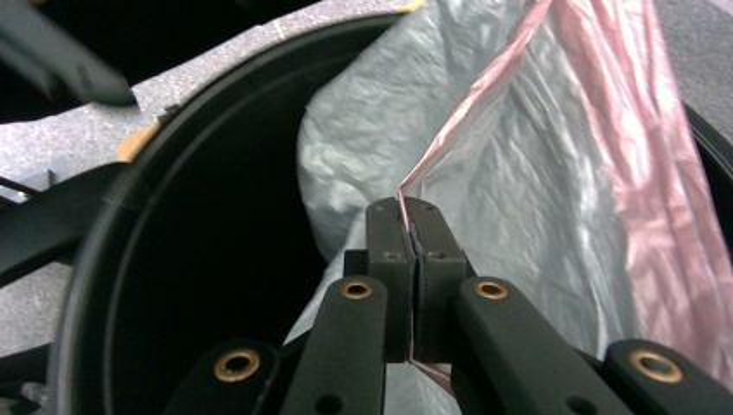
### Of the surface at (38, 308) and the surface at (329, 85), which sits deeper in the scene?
surface at (38, 308)

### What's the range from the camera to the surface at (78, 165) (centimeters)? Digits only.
127.2

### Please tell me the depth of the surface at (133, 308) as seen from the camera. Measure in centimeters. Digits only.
16.1

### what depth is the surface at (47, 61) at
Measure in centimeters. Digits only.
9.9

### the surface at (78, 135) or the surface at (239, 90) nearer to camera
surface at (239, 90)

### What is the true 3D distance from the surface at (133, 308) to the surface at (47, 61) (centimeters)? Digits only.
10.4

